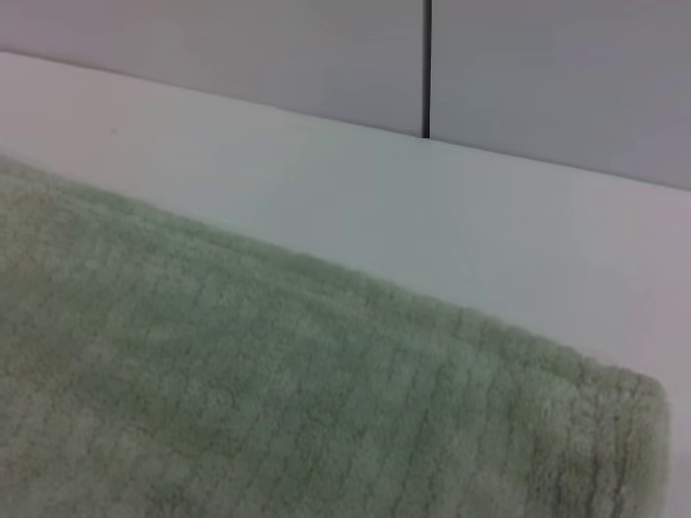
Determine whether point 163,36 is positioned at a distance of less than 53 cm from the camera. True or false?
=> true
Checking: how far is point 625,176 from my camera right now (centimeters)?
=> It's 25.4 cm away.
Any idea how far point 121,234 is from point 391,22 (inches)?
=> Just about 5.1 in.
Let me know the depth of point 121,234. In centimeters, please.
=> Point 121,234 sits about 25.1 cm away.
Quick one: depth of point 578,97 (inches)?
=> 9.3 in from the camera.
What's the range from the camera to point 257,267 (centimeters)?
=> I'd say 23.7 cm.
